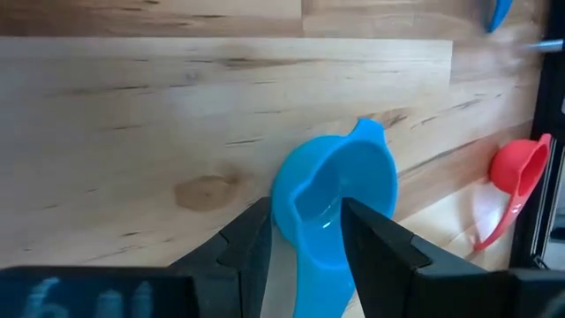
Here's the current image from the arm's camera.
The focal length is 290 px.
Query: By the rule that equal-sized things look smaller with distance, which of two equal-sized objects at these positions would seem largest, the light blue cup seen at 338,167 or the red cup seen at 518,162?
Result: the light blue cup
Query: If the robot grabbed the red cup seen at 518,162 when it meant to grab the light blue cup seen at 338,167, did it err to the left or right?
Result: right
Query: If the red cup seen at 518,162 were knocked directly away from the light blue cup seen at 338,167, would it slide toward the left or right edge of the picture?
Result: right
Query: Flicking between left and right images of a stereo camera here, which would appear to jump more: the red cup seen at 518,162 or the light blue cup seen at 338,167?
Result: the light blue cup
